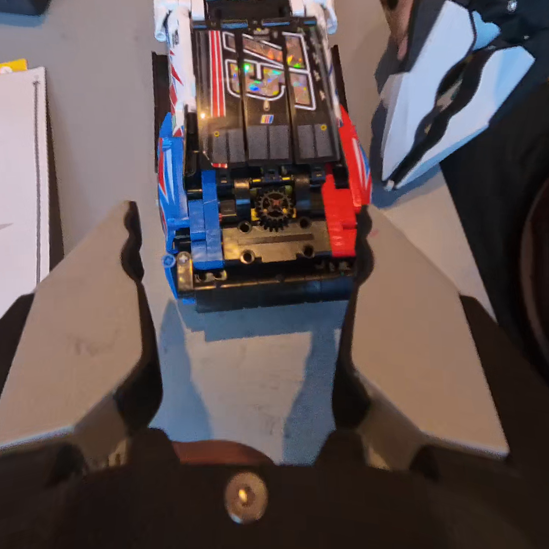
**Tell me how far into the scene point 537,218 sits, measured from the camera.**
36.1 centimeters

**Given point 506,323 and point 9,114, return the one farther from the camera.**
point 506,323

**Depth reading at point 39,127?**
23.7 centimeters

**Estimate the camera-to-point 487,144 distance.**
38.4 centimeters

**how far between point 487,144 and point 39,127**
40.7 centimeters

